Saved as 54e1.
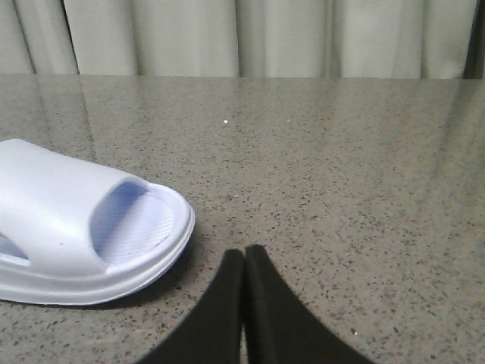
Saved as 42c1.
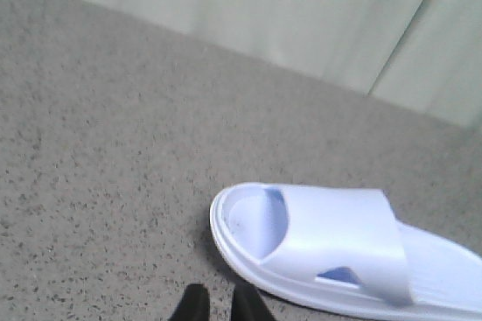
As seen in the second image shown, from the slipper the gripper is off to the left.
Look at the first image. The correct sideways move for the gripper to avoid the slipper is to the right.
